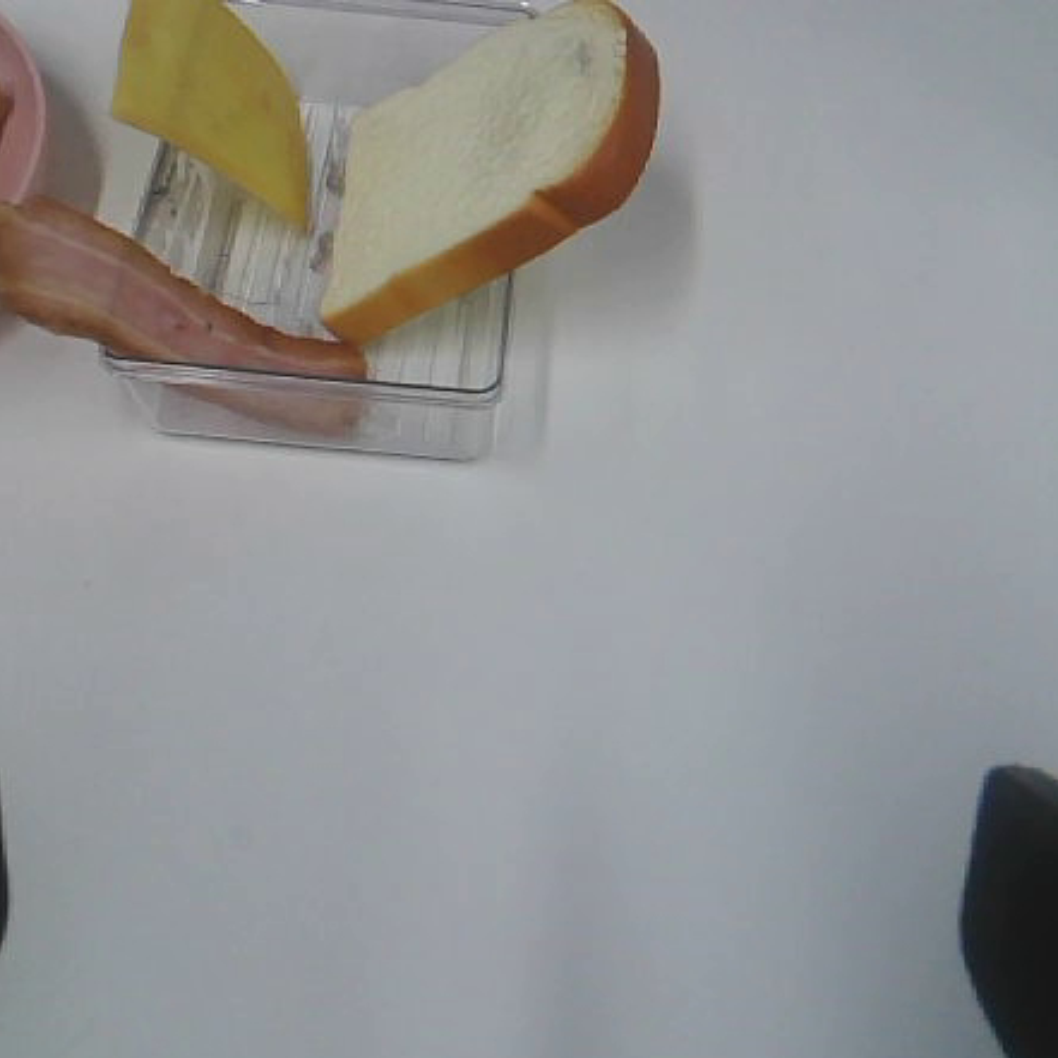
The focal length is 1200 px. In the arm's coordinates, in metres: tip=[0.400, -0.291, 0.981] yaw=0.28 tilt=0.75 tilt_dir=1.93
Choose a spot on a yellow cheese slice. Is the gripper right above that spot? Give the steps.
Yellow cheese slice: pixel (200, 82)
Going straight down, the gripper lands at: (542, 958)
Error right in the image ≈ -0.117 m
Error up in the image ≈ 0.300 m
Image right, in the arm's axes = (cos(yaw), sin(yaw)) = (cos(0.28), sin(0.28)) = (0.961, 0.276)
Image up, in the arm's axes = (-sin(yaw), cos(yaw)) = (-0.276, 0.961)
Move = error right × image right + error up × image up = -0.117 × (0.961, 0.276) + 0.300 × (-0.276, 0.961) = (-0.195, 0.256) m
Goal = tip + move = (0.400, -0.291) + (-0.195, 0.256) = (0.205, -0.035) m
Distance to move = √((-0.195)² + 0.256²) = 0.322 m
Lined up (within 0.02 m)? 0.322 ≥ 0.02, so no
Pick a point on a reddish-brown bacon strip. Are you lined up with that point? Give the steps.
Reddish-brown bacon strip: pixel (73, 274)
Going straight down, the gripper lands at: (542, 958)
Error right in the image ≈ -0.141 m
Error up in the image ≈ 0.201 m
Image right, in the arm's axes = (cos(yaw), sin(yaw)) = (cos(0.28), sin(0.28)) = (0.961, 0.276)
Image up, in the arm's axes = (-sin(yaw), cos(yaw)) = (-0.276, 0.961)
Move = error right × image right + error up × image up = -0.141 × (0.961, 0.276) + 0.201 × (-0.276, 0.961) = (-0.191, 0.154) m
Goal = tip + move = (0.400, -0.291) + (-0.191, 0.154) = (0.209, -0.137) m
Distance to move = √((-0.191)² + 0.154²) = 0.245 m
Lined up (within 0.02 m)? 0.245 ≥ 0.02, so no
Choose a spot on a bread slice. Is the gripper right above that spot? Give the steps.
Bread slice: pixel (478, 166)
Going straight down, the gripper lands at: (542, 958)
Error right in the image ≈ -0.016 m
Error up in the image ≈ 0.246 m
Image right, in the arm's axes = (cos(yaw), sin(yaw)) = (cos(0.28), sin(0.28)) = (0.961, 0.276)
Image up, in the arm's axes = (-sin(yaw), cos(yaw)) = (-0.276, 0.961)
Move = error right × image right + error up × image up = -0.016 × (0.961, 0.276) + 0.246 × (-0.276, 0.961) = (-0.083, 0.232) m
Goal = tip + move = (0.400, -0.291) + (-0.083, 0.232) = (0.317, -0.059) m
Distance to move = √((-0.083)² + 0.232²) = 0.246 m
Lined up (within 0.02 m)? 0.246 ≥ 0.02, so no
